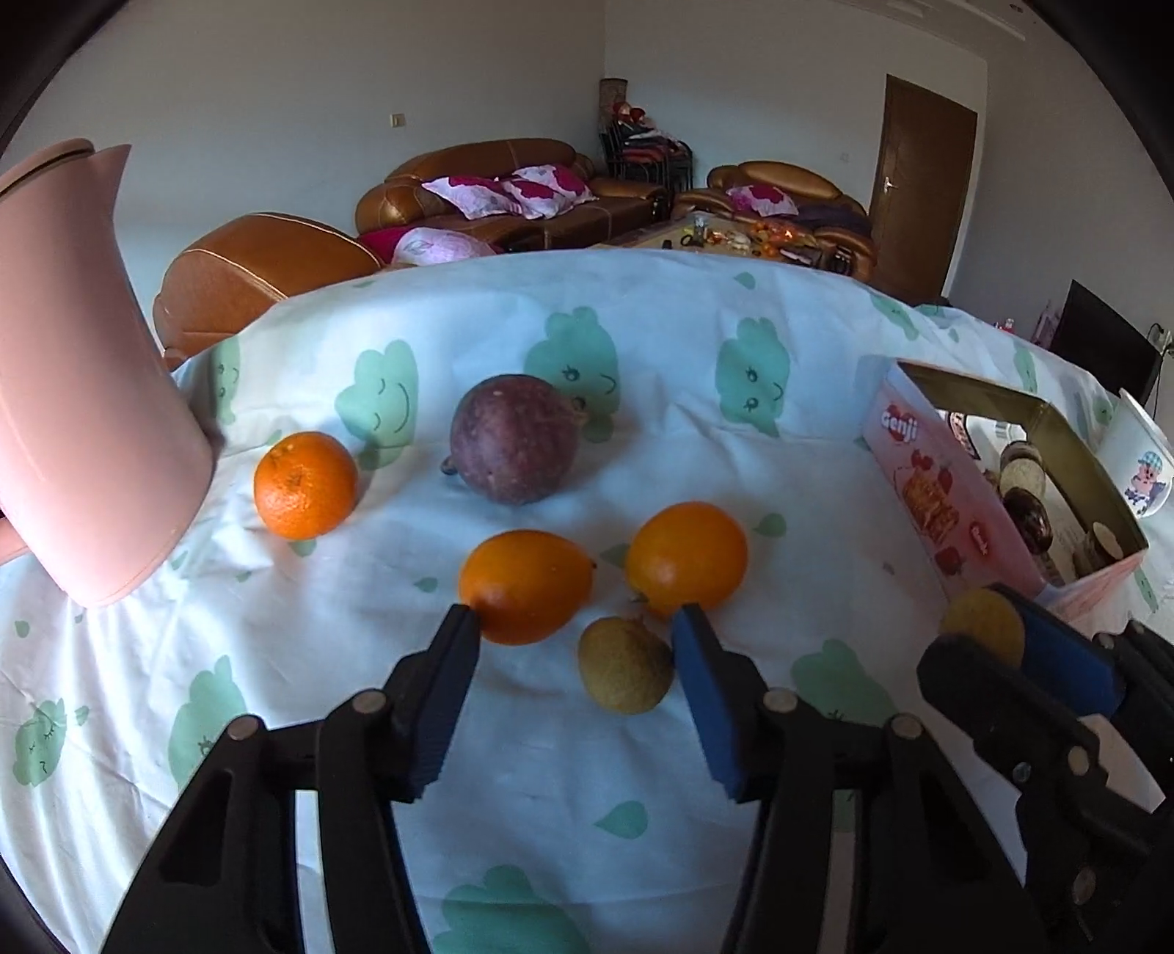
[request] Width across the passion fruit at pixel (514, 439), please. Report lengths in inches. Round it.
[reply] 2 inches
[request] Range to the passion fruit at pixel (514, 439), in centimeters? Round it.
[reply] 15 centimeters
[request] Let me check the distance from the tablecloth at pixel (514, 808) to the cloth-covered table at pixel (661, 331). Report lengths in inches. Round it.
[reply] 8 inches
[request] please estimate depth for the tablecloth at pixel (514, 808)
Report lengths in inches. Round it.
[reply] 4 inches
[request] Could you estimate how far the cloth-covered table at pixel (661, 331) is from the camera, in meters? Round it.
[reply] 0.20 meters
